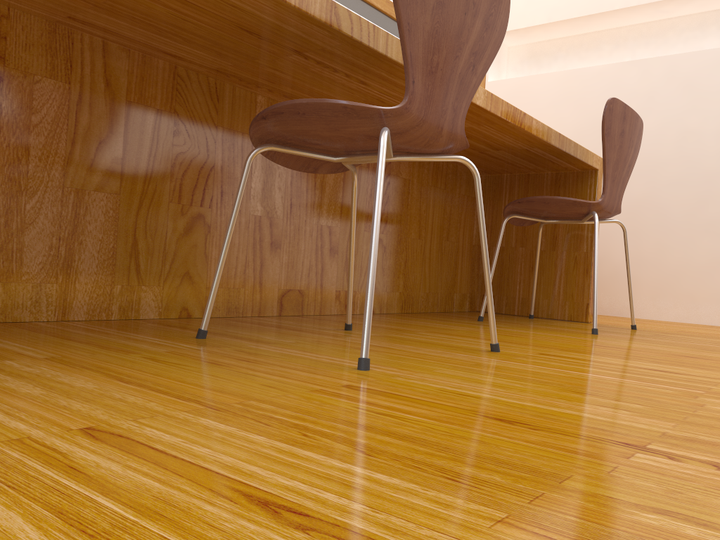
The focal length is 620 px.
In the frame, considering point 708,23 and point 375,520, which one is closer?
point 375,520

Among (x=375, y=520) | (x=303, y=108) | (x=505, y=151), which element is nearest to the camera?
(x=375, y=520)

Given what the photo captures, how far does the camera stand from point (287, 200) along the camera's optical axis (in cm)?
166

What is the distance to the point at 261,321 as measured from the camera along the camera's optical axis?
1471mm

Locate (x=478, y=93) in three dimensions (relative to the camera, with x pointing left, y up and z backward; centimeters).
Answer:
(-29, 43, -152)

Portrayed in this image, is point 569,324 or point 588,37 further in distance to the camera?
point 588,37

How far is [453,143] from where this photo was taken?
1.12 metres

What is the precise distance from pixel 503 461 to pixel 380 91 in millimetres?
1138

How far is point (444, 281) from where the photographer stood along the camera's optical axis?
2.32m

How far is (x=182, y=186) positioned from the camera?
1398 mm

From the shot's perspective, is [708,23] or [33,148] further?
[708,23]

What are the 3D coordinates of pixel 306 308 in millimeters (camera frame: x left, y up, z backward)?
(150, -107, -1738)

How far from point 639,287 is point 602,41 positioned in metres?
1.32

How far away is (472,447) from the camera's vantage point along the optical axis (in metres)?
0.50

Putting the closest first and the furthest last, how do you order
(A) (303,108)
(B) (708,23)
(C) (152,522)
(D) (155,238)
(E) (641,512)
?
1. (C) (152,522)
2. (E) (641,512)
3. (A) (303,108)
4. (D) (155,238)
5. (B) (708,23)

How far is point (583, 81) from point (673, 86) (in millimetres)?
417

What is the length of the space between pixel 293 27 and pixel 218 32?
6.0 inches

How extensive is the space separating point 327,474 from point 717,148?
285cm

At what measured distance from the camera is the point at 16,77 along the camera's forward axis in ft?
3.65

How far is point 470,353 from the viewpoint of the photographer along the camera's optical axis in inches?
44.4

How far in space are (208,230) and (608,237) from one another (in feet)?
7.07

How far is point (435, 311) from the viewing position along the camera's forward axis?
2285mm

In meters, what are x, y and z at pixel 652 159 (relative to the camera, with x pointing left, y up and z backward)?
(-1.34, 0.51, -2.87)
